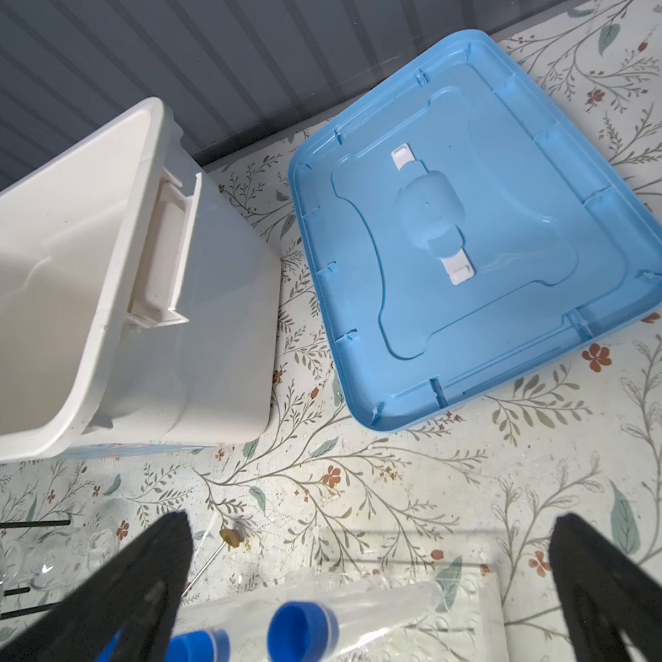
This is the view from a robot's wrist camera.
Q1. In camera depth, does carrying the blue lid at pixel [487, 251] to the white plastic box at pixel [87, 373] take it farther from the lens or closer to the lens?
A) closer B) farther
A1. A)

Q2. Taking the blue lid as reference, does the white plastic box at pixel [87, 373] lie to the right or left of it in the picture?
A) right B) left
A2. B)

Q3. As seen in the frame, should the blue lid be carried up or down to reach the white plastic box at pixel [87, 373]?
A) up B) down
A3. B)

